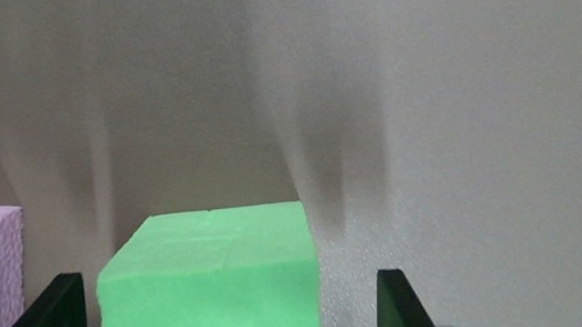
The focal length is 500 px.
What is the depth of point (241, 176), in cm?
18.5
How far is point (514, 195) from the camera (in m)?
0.19
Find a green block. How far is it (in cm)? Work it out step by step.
Pixel: (208, 295)
Endpoints: (101, 311), (319, 302)
Size in pixels = √((319 - 101)² + (311 - 302)²) = 218 px
Physical size ≈ 5.4 cm
Distance = focal length × physical size / size in pixels = 500 × 5.4 / 218 = 12.4 cm
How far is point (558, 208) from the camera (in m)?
0.19
